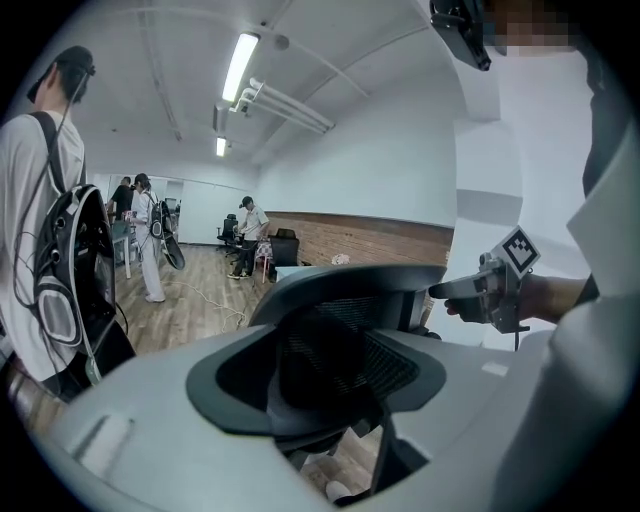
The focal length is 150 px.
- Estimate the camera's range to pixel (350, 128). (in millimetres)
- 1724 millimetres
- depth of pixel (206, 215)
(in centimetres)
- 464.2 centimetres
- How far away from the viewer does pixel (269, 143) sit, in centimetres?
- 346.5 centimetres
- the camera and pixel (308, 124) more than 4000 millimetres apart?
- nope
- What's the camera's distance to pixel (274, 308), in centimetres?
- 9.2 centimetres
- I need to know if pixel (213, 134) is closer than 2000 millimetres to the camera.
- nope
